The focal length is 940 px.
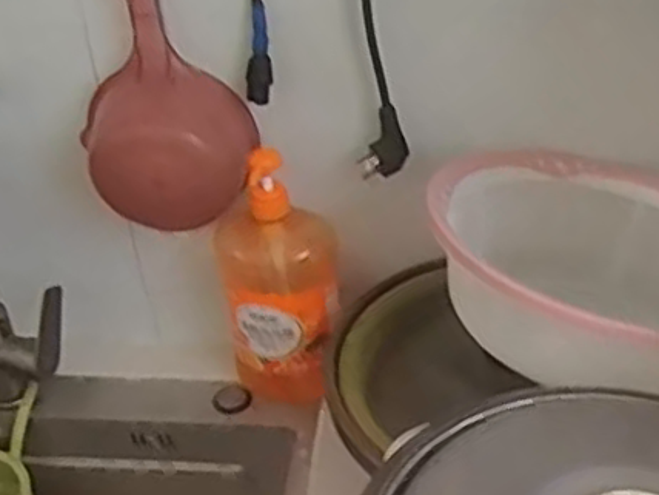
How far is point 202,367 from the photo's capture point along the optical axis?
103.5 cm

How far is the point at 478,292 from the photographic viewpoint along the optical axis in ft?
2.485

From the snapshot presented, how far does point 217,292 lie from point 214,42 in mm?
256

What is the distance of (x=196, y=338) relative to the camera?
40.19 inches

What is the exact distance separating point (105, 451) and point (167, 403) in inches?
3.56

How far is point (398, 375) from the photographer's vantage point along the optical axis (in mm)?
901

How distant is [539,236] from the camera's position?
0.847m

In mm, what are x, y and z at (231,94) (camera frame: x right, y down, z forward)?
(-89, -139, 858)

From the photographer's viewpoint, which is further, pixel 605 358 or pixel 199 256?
pixel 199 256

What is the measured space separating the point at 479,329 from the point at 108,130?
14.40 inches

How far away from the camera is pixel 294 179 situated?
90.9cm

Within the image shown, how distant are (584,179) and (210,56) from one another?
0.370 m

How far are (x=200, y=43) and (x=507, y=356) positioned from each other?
0.409 metres

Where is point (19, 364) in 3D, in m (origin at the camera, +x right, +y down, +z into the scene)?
(-0.315, 0.119, 0.948)

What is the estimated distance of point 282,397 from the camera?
38.06 inches

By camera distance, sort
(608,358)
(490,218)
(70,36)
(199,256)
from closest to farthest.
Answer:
(608,358) < (490,218) < (199,256) < (70,36)

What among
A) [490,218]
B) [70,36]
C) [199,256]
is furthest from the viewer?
[70,36]

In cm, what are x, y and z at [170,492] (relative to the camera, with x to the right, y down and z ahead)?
(-17.1, 26.3, 100.7)

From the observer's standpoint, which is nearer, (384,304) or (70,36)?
(384,304)

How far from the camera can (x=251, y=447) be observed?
3.166 feet

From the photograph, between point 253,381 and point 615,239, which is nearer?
point 615,239

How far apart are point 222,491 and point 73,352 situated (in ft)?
0.757

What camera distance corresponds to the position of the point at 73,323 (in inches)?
40.82
